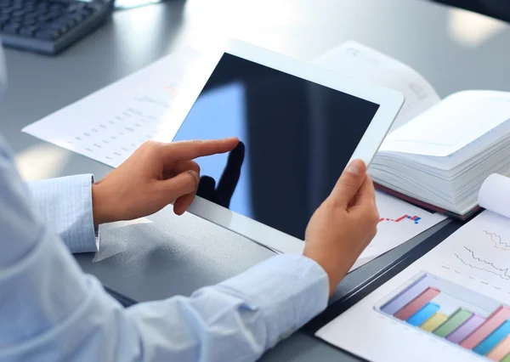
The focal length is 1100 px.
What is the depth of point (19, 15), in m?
1.583
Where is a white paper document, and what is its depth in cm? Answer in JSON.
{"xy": [130, 110], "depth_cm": 141.7}
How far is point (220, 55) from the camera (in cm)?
121.2
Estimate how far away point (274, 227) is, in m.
1.110
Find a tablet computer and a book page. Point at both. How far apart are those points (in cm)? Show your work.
Tablet computer: at (280, 140), depth ~ 114.1 cm
Book page: at (382, 76), depth ~ 143.3 cm
Difference in the image plane ~ 16.9 cm
Depth difference = 143.3 - 114.1 = 29.2 cm
Total distance = sqrt(difference in the image plane**2 + depth difference**2) = sqrt(16.9**2 + 29.2**2) = 33.7 cm
